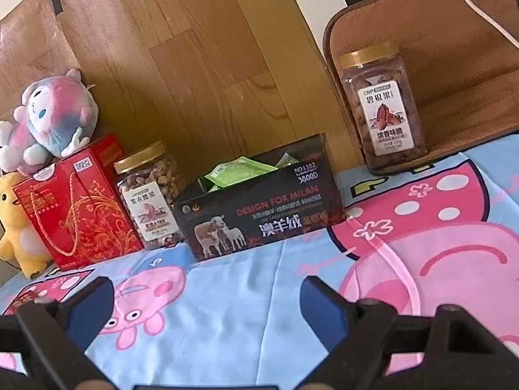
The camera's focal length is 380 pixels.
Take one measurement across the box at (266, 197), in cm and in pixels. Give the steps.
Real span ≈ 19.7 cm
Endpoints: (178, 224), (333, 177)
Span in the image = sqrt((333 - 178)^2 + (224 - 177)^2) = 162 px
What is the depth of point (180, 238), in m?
0.586
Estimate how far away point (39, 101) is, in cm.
60.3
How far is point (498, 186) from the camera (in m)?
0.300
